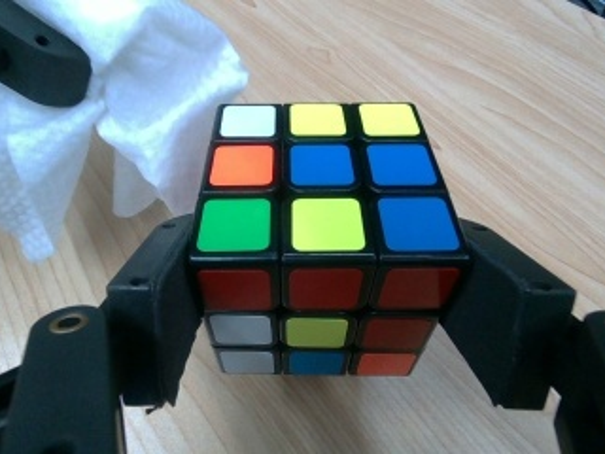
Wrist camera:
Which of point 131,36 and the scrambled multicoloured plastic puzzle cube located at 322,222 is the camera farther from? point 131,36
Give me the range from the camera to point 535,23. around 29.7 cm
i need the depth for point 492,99 around 24.8 cm
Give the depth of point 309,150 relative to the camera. around 8.8 cm
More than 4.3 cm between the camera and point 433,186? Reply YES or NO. YES
